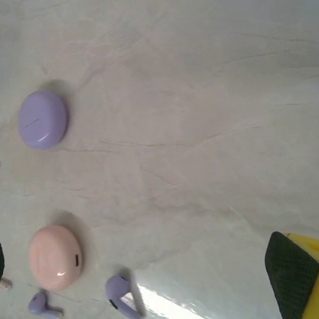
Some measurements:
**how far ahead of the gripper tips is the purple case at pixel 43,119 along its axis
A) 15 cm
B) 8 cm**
A)

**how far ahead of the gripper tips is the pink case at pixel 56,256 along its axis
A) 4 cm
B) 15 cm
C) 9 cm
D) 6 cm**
C)

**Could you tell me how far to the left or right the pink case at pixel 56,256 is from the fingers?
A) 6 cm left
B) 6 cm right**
A)

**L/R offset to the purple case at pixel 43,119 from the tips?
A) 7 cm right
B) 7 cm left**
B)

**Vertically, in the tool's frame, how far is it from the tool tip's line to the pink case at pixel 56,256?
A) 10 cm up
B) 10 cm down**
B)

